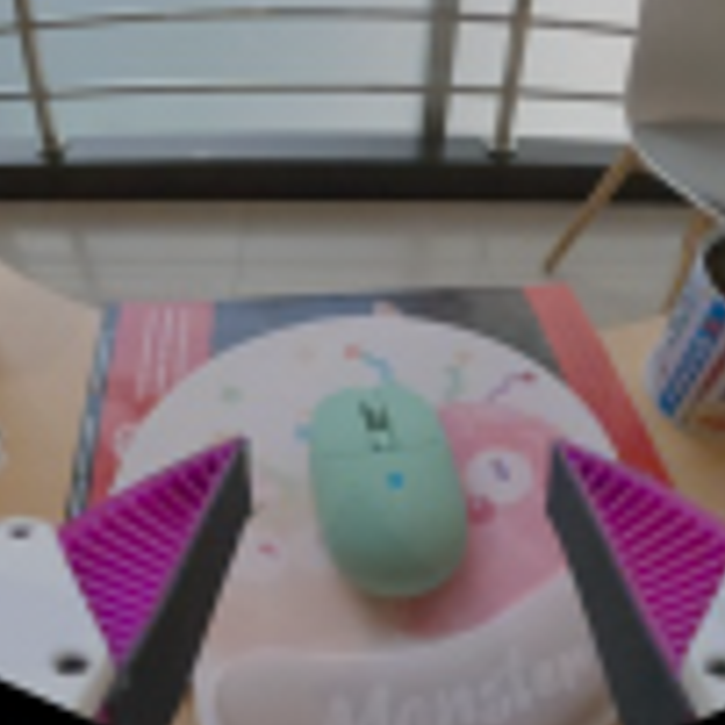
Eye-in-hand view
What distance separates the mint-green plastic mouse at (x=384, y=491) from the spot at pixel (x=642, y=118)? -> 1.13m
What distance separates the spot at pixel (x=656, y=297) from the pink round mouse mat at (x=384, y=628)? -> 1.47m
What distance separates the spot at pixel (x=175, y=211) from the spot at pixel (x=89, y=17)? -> 0.58m
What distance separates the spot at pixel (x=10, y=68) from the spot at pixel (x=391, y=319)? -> 1.67m
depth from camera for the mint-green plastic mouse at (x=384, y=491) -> 0.23m
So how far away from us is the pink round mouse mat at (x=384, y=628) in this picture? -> 0.23m
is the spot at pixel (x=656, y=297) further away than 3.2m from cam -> No
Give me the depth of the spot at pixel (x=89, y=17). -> 1.31m
